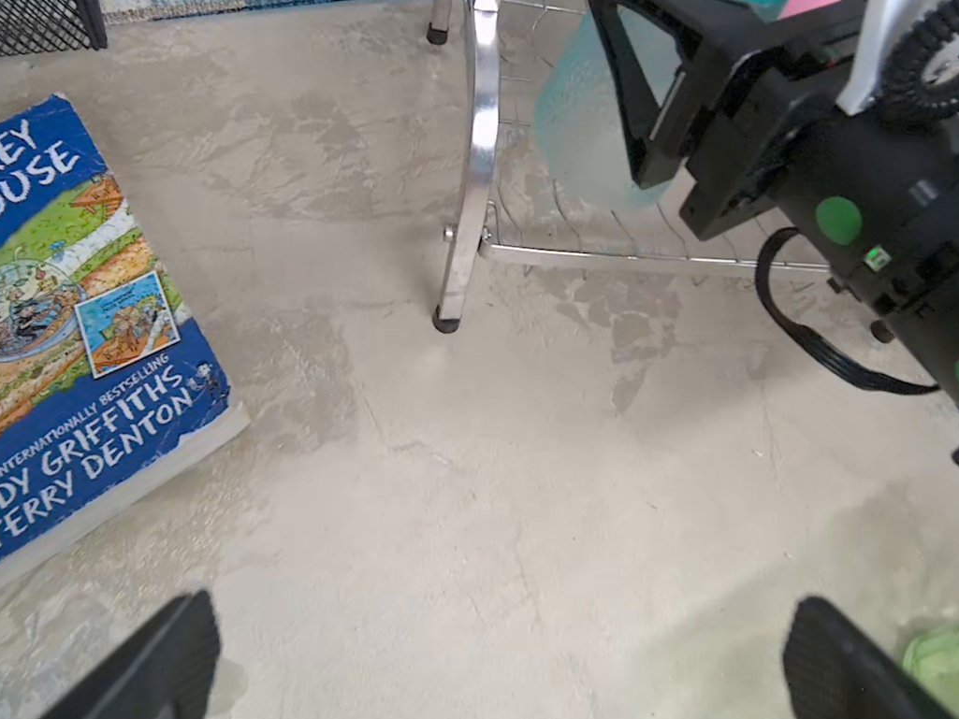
Input: Where does the book at pixel (13, 336) sit, left or right, with respect to the gripper?
Output: left
Input: How far ahead, along the approach direction, is the book at pixel (13, 336) from the gripper fingers?
Output: 18.5 centimeters
